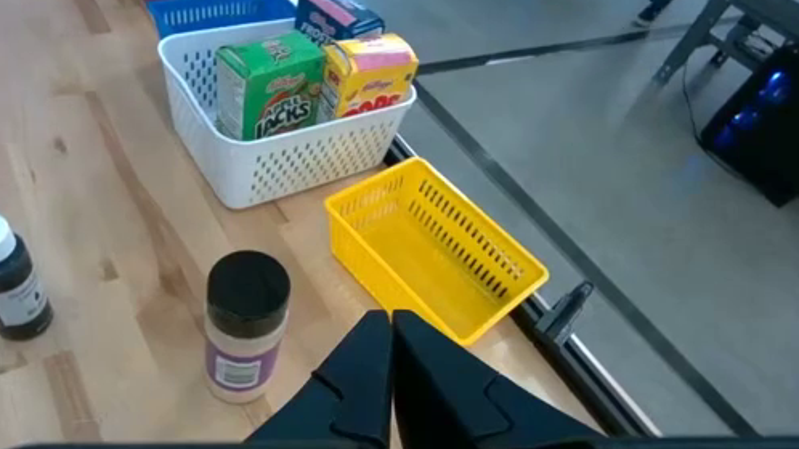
Query: Tapping the blue bin seen at (214,10) on its left edge sends it which way, away from the centre or toward the centre of the image?
Result: Toward the centre.
Query: With the camera turning leftward, would whatever is at the centre of the current view leave the shot later or earlier than the white bin seen at (255,170)?
Result: Earlier.
Query: Relative to the white bin seen at (255,170), is steering to the right a move toward or away from it?
Result: Away from.
